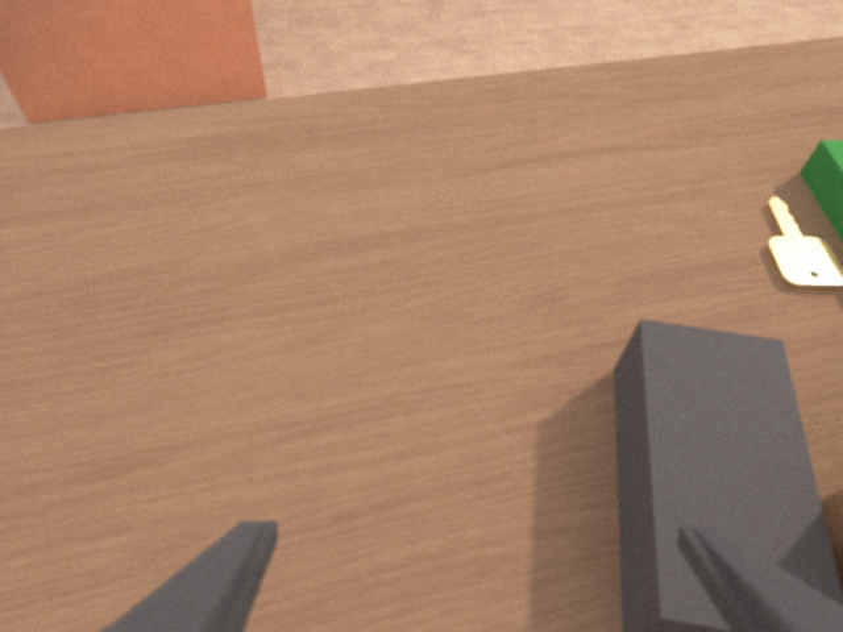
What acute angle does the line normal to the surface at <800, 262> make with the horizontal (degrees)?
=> 90
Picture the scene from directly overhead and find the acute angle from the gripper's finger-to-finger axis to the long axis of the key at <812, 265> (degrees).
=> 89
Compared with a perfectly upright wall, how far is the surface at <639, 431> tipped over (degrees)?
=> 0
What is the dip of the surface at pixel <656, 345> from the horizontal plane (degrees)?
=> 0
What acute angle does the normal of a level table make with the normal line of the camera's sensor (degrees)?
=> 37
